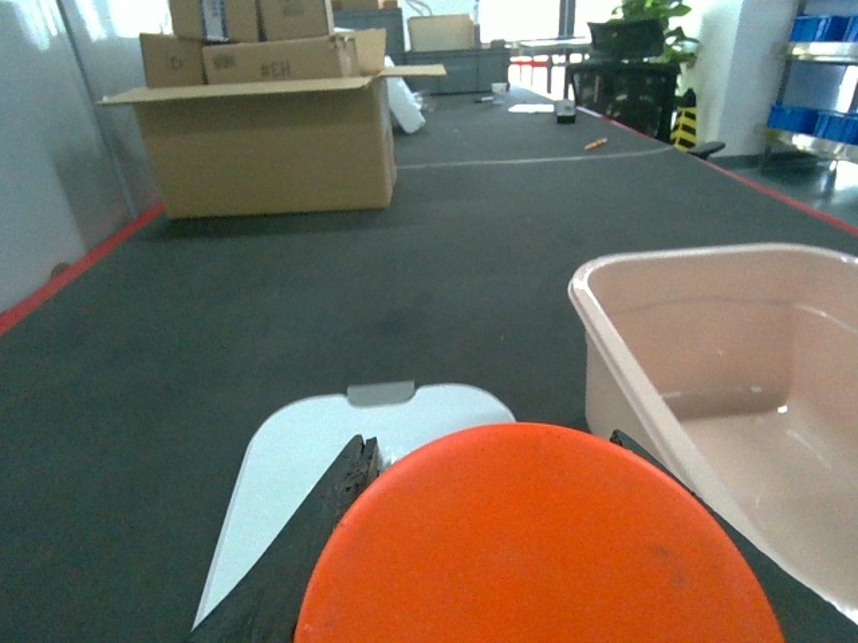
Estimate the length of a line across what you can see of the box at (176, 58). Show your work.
Physical size ≈ 11.2 cm
Edges: (142, 61), (201, 57)
Size in the image = √((201 - 142)² + (61 - 57)²) = 59 px
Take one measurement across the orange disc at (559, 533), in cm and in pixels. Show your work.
Physical size ≈ 4.8 cm
Edges: (333, 533), (724, 533)
Size in the image = 724 - 333 = 391 px
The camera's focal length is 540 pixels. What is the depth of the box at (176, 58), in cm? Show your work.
Depth = focal length · physical size / size in the image = 540 · 11.2 / 59 = 102.5 cm
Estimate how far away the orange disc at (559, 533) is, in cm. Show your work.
Depth = focal length · physical size / size in the image = 540 · 4.8 / 391 = 6.6 cm
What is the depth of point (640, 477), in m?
0.066
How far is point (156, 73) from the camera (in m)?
1.025
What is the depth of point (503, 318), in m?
0.684
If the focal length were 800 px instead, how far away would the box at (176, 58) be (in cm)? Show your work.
Depth = focal length · physical size / size in the image = 800 · 11.2 / 59 = 151.9 cm
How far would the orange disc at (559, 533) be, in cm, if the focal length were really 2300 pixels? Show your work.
Depth = focal length · physical size / size in the image = 2300 · 4.8 / 391 = 28.2 cm
